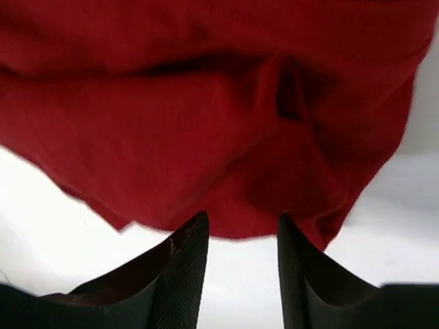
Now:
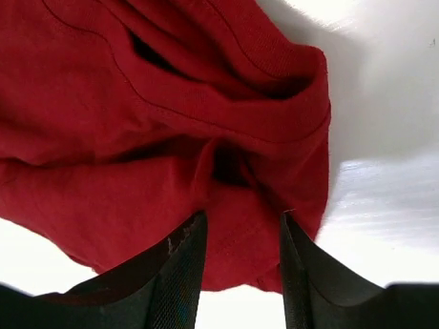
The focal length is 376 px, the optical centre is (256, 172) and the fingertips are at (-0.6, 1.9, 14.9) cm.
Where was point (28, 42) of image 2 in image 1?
out of view
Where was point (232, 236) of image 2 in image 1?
[271, 178]
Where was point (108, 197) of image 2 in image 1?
[125, 120]
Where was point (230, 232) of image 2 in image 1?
[270, 172]
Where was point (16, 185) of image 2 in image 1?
[6, 98]
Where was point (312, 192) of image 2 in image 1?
[383, 134]
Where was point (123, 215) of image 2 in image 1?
[142, 144]
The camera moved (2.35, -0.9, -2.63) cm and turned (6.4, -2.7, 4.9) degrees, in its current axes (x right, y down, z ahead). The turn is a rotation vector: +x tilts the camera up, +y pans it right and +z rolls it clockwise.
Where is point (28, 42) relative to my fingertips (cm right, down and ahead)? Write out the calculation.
In image 1: out of view, so can't triangulate
Depth by eye ≈ 16.5 cm
Right of the camera ≈ -10.2 cm
Down from the camera ≈ -5.8 cm
Offset = (right, down, depth) - fingertips = (-10.2, -5.8, 16.5) - (-0.6, 1.9, 14.9) = (-9.6, -7.7, 1.6) cm
If I closed now, would that point be between the fingertips? no
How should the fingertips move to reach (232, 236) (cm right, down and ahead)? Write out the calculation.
In image 1: (271, 178)
Lens distortion: small
With the camera's turn undone = (271, 178) rotated by (-6.4, 2.7, -4.9) degrees = (291, 218)
Parallax in x = 291 - 232 = 59 px
Pixels from centre = 291 - 256 = 35 px
Depth = (focal length * move right - pixels from centre * move ahead) / parallax = (376 * 2.35 - 35 * (-2.63)) / 59 = (883.6 - (-92.05)) / 59 = 975.65 / 59 = 16.5 cm
Right of the camera = (x - centre x) * depth / focal length = (232 - 256) * 16.5 / 376 = -1.1 cm
Down from the camera = (y - centre y) * depth / focal length = (236 - 172) * 16.5 / 376 = 2.8 cm
Offset = (right, down, depth) - fingertips = (-1.1, 2.8, 16.5) - (-0.6, 1.9, 14.9) = (-0.5, 0.9, 1.6) cm
If I closed now, would that point be between the fingertips? no
